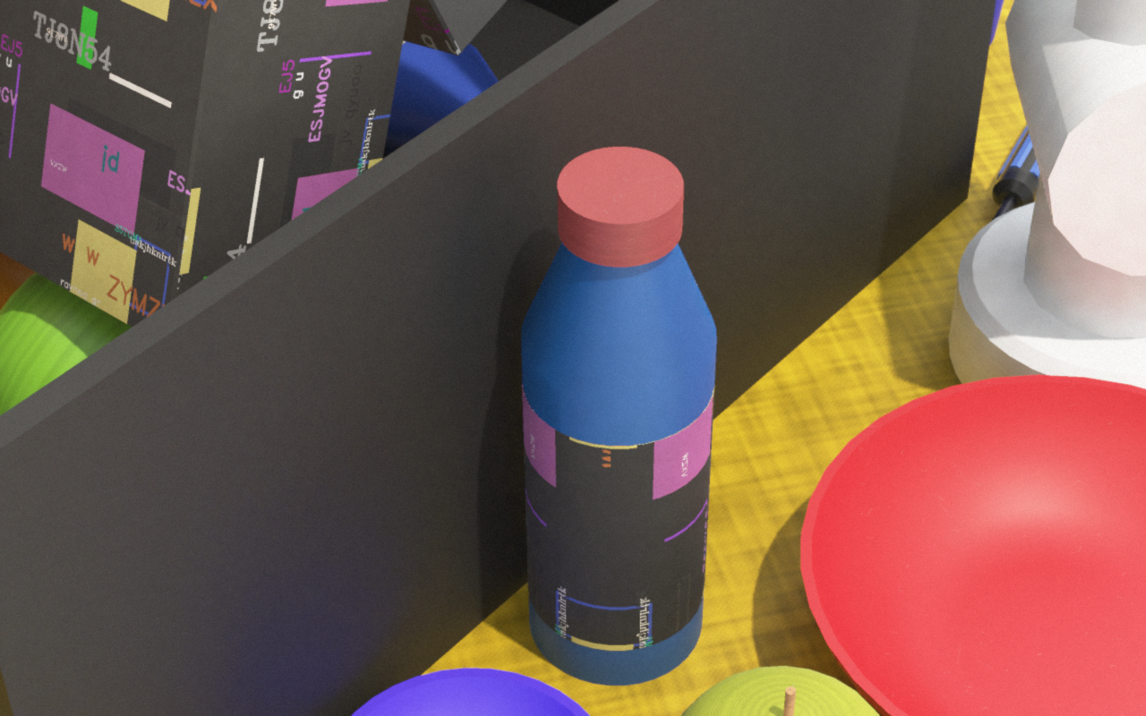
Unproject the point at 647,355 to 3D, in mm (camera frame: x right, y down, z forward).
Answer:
(18, -1, 536)

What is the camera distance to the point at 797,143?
0.652m

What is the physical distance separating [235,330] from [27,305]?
10.5 cm

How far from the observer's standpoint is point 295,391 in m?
0.509

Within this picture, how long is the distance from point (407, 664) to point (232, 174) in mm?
159

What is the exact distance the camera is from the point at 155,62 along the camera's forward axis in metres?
0.506

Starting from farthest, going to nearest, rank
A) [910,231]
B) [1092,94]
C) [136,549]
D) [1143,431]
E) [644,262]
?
[910,231] > [1143,431] > [1092,94] > [644,262] > [136,549]

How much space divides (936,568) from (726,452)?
0.257 ft

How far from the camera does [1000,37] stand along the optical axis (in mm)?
846

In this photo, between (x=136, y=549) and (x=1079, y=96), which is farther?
(x=1079, y=96)

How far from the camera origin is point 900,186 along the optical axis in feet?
2.372

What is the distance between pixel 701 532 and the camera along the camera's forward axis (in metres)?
0.591

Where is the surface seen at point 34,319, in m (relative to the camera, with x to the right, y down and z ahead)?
(-0.136, -0.010, 0.558)

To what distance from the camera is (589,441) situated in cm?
55.0

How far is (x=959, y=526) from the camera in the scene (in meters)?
0.644

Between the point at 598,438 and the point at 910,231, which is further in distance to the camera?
the point at 910,231

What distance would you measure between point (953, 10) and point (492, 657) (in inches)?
9.87

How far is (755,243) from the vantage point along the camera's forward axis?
0.659 m

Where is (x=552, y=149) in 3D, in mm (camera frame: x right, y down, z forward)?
(-5, -52, 549)

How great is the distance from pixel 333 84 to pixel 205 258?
5.2cm

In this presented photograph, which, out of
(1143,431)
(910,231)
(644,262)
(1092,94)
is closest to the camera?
(644,262)

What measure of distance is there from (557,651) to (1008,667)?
12.4 centimetres

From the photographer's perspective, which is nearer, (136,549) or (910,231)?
(136,549)
